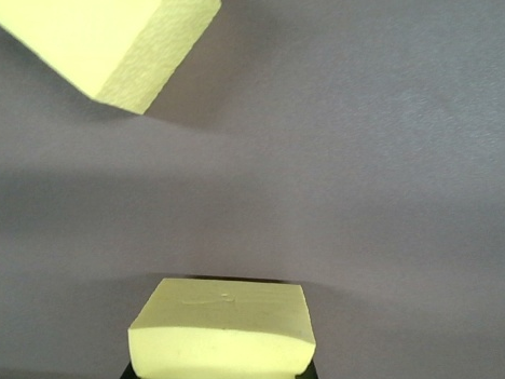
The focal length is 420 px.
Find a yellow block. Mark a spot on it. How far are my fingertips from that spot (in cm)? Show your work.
Where the fingertips would meet: pixel (222, 369), depth: about 16.4 cm
Yellow block: pixel (219, 348), depth: about 13.1 cm
Ahead = object depth - fingertip depth = 13.1 - 16.4 = -3.3 cm
Right of the fingertips: about 0.1 cm
Down from the fingertips: about -1.9 cm
Distance = sqrt(ahead^2 + right^2 + down^2) = sqrt((-3.3)^2 + 0.1^2 + (-1.9)^2) = 3.8 cm
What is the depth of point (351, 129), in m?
0.190
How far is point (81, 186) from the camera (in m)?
0.199
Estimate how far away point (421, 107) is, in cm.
18.8
